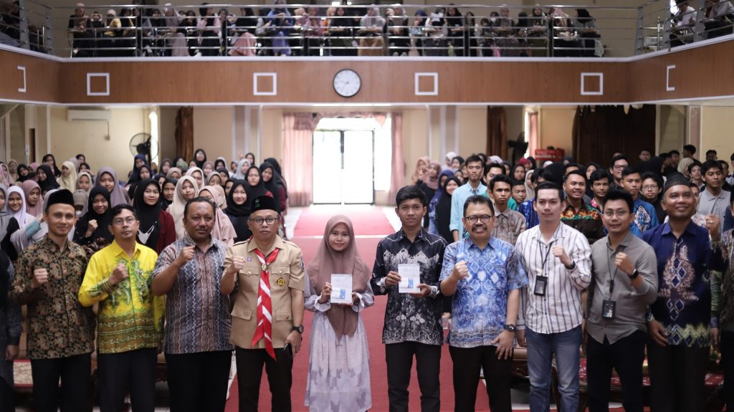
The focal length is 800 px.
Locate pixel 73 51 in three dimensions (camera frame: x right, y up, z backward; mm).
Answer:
(-5943, 3135, -16281)

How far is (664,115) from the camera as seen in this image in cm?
1582

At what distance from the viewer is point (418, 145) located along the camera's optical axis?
21.4m

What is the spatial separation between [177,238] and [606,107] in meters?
11.5

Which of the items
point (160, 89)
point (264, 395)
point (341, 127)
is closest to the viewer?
point (264, 395)

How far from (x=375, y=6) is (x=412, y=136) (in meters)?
6.14

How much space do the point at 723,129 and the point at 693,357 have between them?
445 inches

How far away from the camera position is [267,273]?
4.37m

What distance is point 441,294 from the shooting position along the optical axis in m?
4.48

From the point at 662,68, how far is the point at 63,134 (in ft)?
44.0

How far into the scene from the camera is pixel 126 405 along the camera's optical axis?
18.0 ft

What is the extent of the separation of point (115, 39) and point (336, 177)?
8.62 metres

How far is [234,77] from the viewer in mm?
15820

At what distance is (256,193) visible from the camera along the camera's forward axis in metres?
9.62

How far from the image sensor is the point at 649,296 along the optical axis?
4.26m

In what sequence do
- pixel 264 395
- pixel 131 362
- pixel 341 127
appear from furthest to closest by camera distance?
1. pixel 341 127
2. pixel 264 395
3. pixel 131 362

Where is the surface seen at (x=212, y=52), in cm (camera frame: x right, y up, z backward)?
(-320, 318, -1666)

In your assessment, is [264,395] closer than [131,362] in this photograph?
No

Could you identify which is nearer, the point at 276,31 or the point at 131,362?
the point at 131,362

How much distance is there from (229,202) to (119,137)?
12.3m

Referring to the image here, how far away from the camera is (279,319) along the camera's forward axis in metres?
4.36

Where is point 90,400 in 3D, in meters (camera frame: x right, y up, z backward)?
(-1.82, -1.28, -5.31)

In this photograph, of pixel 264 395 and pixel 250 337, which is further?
pixel 264 395
